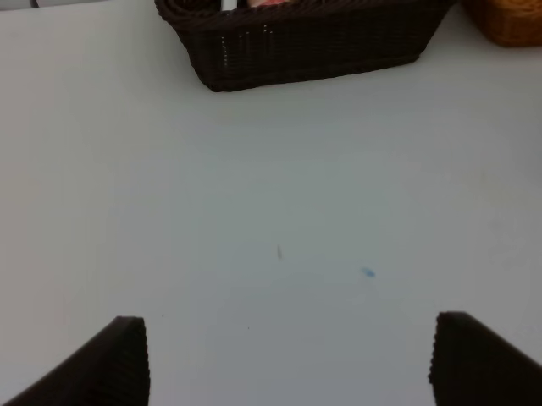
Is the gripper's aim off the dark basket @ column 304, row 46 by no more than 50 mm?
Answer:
Yep
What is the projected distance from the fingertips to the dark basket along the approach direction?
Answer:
415 mm
